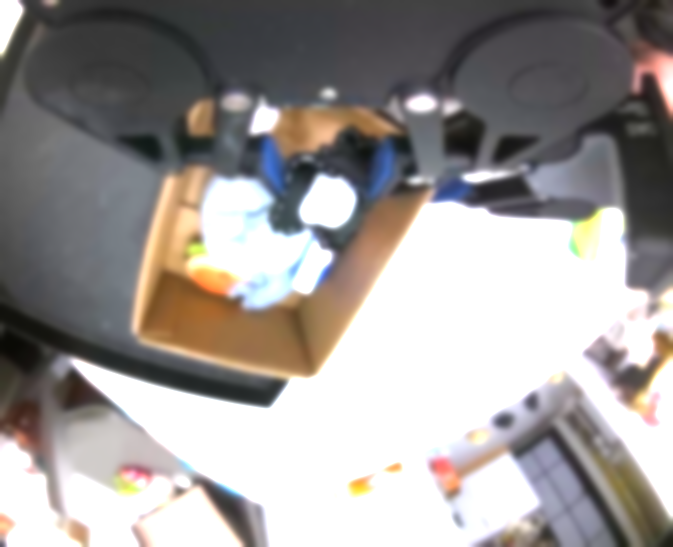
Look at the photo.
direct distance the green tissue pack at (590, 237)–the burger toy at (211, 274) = 49 centimeters
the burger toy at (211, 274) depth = 24 centimeters
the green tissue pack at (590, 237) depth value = 34 centimeters
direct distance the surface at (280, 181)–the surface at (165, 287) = 18 centimeters
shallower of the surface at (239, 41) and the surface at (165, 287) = The surface at (239, 41)
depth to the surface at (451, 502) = 130 centimeters
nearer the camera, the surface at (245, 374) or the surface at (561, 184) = The surface at (561, 184)
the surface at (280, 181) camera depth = 12 centimeters
